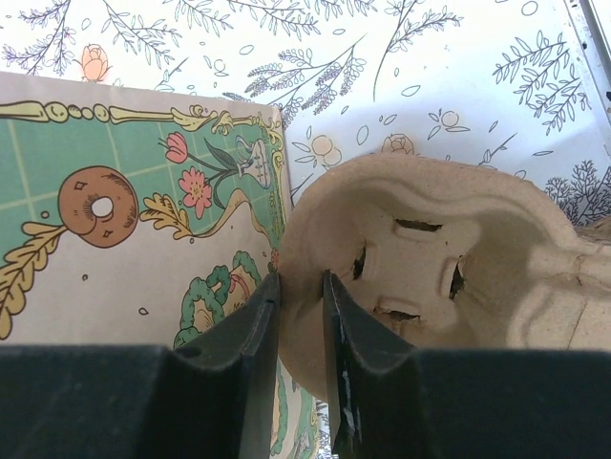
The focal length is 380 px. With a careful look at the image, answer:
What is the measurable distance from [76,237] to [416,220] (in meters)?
0.13

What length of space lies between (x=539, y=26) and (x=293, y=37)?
0.367 ft

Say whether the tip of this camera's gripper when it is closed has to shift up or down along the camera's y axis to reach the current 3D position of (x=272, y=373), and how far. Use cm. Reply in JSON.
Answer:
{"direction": "down", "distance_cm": 2.4}

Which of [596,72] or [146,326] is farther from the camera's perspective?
[596,72]

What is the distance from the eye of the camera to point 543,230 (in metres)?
0.13

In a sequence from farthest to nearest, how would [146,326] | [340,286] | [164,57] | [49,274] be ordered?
[164,57], [340,286], [146,326], [49,274]

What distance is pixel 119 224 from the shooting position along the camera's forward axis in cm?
9.5

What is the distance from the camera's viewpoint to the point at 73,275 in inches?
3.29

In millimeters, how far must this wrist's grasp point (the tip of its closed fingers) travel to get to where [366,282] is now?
42

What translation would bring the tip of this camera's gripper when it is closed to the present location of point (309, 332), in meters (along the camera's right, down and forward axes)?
(0.003, 0.020, 0.000)

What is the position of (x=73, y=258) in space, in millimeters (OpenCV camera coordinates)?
(-53, 6, 84)

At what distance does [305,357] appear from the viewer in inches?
5.86

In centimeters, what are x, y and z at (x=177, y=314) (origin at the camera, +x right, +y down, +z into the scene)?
(-3.8, 2.4, 11.1)

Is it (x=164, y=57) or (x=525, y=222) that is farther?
(x=164, y=57)

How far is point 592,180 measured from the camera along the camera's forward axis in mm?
177

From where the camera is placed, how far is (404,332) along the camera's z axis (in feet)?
0.56

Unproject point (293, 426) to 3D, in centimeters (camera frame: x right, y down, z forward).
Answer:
(-0.6, 9.1, 17.8)

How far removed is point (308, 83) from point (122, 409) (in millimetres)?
182

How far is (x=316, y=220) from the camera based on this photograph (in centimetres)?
14.1

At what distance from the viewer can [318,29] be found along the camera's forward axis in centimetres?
18.1

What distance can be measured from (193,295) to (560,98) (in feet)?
0.59

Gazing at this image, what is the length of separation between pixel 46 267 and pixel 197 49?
0.15 m

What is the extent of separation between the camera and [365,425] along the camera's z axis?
6.0 centimetres

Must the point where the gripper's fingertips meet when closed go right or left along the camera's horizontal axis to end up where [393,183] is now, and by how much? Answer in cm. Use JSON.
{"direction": "right", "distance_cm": 3.2}

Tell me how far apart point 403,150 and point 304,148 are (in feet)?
0.17

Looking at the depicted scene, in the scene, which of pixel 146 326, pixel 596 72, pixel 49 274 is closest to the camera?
pixel 49 274

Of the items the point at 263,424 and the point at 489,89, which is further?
the point at 489,89
